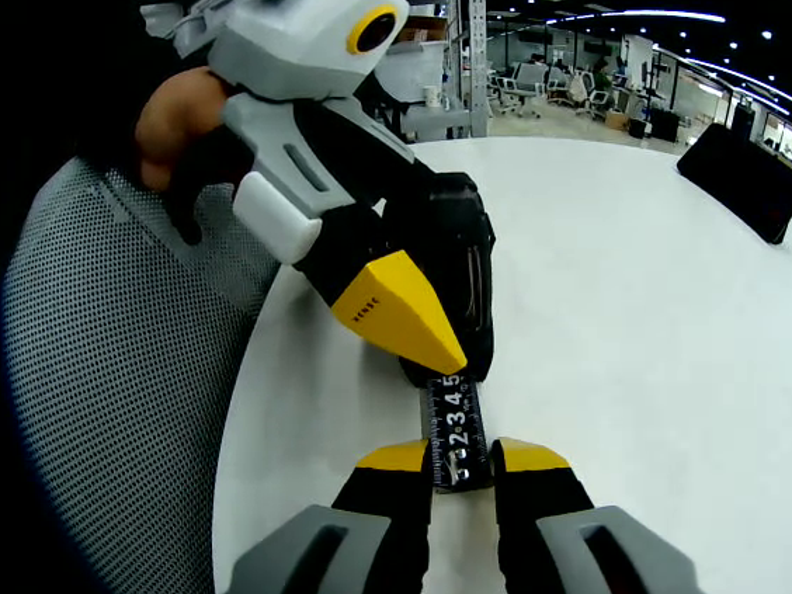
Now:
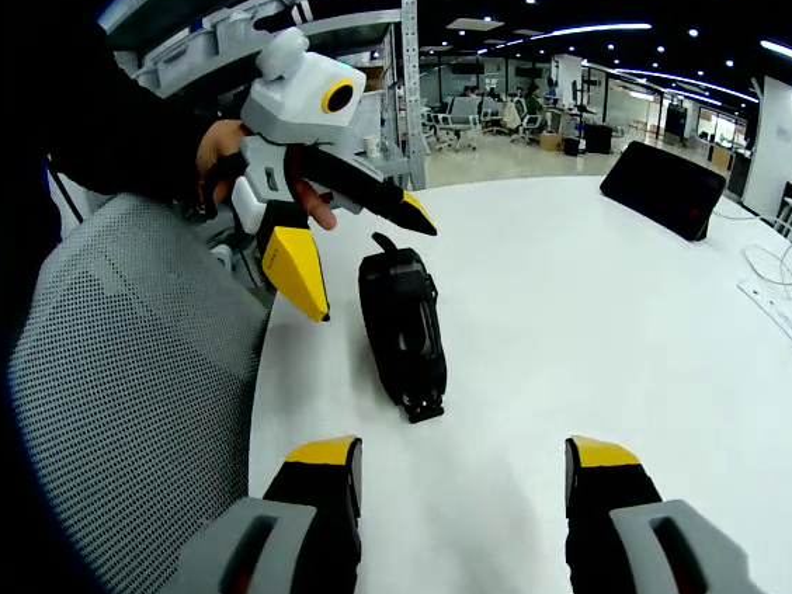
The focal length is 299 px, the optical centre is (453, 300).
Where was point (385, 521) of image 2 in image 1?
hidden
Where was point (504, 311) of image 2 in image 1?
[573, 280]
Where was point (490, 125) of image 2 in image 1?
[556, 96]
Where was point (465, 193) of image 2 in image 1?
[531, 146]
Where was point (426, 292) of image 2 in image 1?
[479, 231]
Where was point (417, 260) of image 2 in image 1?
[472, 187]
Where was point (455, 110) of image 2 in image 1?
[521, 76]
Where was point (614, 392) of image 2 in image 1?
[692, 409]
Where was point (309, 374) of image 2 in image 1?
[315, 328]
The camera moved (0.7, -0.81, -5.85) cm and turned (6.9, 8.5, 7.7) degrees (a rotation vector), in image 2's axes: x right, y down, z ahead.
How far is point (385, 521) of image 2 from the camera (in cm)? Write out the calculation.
Same point in image 1: hidden, so can't triangulate
Depth by eye ~ 13.4 cm
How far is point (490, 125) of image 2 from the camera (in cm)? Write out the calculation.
Same point in image 1: (556, 96)
Lens distortion: too large to triangulate
Depth by eye ~ 417.2 cm
